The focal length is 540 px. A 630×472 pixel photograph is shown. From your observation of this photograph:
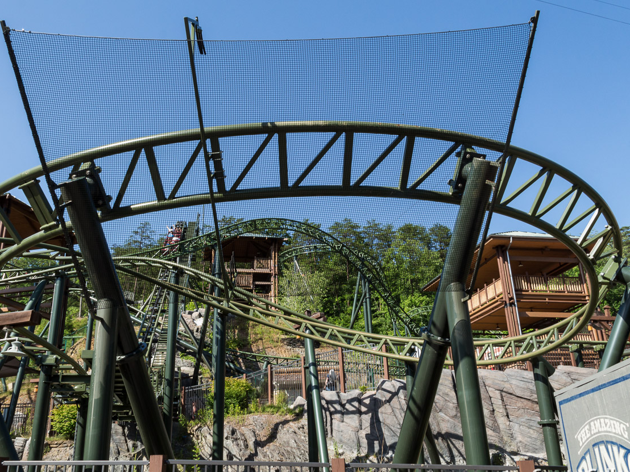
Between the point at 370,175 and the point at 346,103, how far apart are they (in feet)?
2.79

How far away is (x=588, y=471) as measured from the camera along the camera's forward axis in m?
3.60

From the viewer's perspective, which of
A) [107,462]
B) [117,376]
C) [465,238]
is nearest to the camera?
[107,462]

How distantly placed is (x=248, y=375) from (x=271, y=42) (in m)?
15.4

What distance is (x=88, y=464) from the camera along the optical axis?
5153mm

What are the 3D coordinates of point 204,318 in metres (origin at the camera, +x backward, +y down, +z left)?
(-12.55, 1.93, 2.56)

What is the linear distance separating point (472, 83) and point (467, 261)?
1.94 meters

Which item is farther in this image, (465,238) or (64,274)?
(64,274)

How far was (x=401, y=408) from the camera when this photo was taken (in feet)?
51.1

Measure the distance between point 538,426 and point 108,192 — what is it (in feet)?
48.1

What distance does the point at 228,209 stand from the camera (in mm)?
6314

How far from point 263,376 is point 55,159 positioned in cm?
1399

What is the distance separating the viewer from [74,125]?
5.52 meters

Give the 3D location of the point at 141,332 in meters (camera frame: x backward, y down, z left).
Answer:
(-17.00, 3.06, 5.50)

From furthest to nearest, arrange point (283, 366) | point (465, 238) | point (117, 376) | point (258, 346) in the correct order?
point (258, 346) > point (283, 366) > point (117, 376) > point (465, 238)

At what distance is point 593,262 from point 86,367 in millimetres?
10487

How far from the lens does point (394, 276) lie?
10441 mm

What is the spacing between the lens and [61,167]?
220 inches

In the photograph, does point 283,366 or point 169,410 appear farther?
point 283,366

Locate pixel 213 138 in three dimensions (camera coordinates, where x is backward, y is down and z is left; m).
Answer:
(-5.75, -1.04, 1.08)

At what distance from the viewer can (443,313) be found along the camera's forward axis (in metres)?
6.00

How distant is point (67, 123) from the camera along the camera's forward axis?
548 cm

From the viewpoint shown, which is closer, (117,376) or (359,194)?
(359,194)
